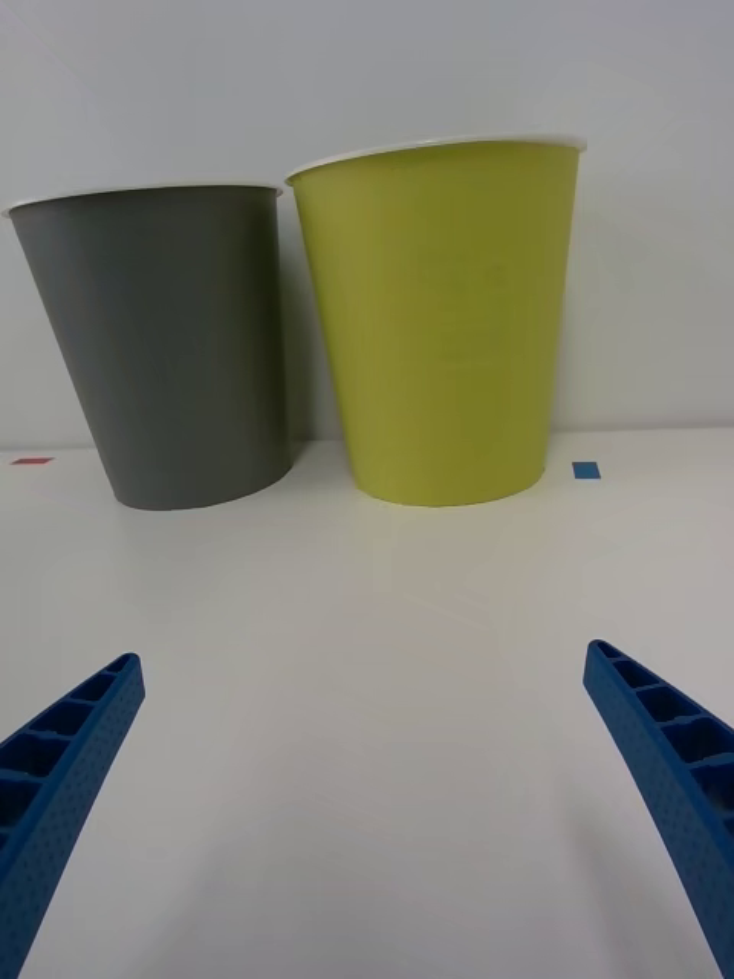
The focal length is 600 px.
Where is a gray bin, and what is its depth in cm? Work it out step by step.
Pixel: (172, 338)
Endpoints: (142, 188), (157, 509)
Size in the image = sqrt((157 - 142)^2 + (509 - 188)^2) = 321 px
Physical size: about 23.2 cm
Distance = focal length * physical size / size in the image = 600 * 23.2 / 321 = 43.4 cm
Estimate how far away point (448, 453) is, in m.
0.42
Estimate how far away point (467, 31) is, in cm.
45.2
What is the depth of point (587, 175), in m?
0.48
